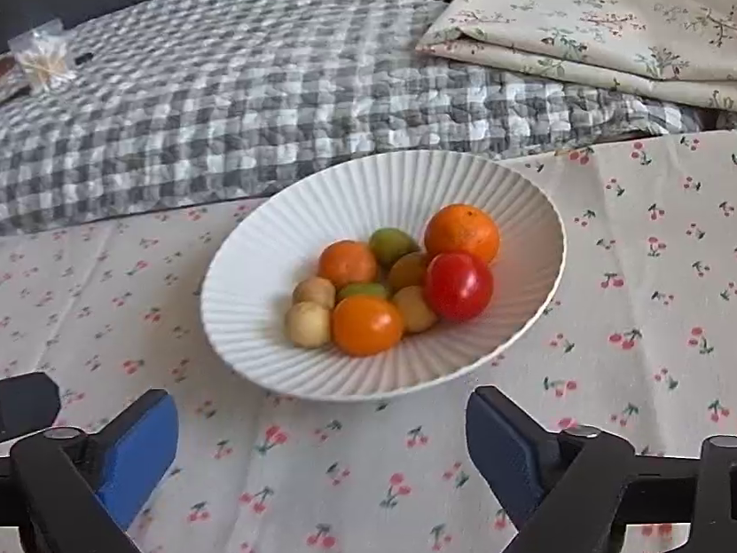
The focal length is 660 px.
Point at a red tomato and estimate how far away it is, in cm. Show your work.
Location: (458, 286)
Edges: (458, 252), (458, 322)
Apparent size = 322 - 252 = 70 px
Actual size ≈ 3.7 cm
Distance from the camera = focal length × actual size / apparent size = 660 × 3.7 / 70 = 34.9 cm
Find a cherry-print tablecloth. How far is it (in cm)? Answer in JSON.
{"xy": [719, 292], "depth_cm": 32.9}
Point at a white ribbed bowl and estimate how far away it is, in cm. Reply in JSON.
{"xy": [268, 248], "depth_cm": 43.4}
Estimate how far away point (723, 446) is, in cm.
8.0
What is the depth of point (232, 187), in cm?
53.9
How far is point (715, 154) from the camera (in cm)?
39.5
